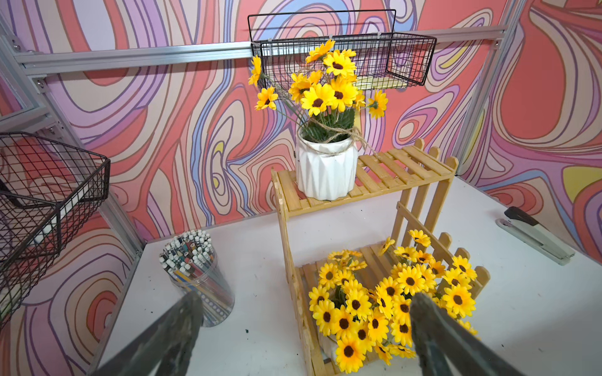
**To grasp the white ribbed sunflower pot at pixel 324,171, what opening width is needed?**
8.2 centimeters, roughly.

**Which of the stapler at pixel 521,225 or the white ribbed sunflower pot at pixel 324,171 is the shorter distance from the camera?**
I'd say the white ribbed sunflower pot.

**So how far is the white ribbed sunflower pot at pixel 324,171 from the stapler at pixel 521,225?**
I get 64.8 centimeters.

